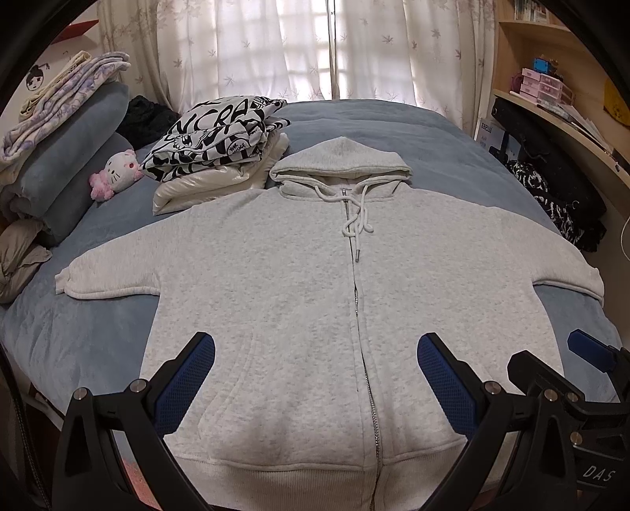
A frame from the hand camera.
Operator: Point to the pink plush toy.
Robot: (116,173)
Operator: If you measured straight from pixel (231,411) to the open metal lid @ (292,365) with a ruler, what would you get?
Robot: not visible
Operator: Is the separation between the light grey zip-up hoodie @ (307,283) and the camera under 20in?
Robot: yes
